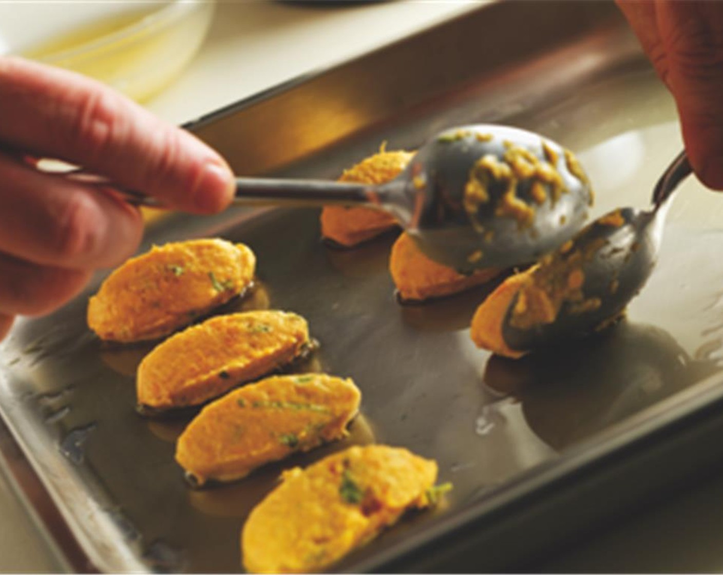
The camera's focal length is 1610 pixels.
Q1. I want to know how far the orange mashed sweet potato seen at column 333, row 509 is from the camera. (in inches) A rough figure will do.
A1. 17

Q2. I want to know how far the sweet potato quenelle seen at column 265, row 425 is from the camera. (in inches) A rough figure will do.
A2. 19

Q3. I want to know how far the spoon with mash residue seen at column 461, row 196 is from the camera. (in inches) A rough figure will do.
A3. 18

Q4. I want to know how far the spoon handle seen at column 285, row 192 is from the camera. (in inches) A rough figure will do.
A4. 17

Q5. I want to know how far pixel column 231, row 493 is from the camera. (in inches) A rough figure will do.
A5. 19

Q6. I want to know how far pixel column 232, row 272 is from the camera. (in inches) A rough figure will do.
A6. 22

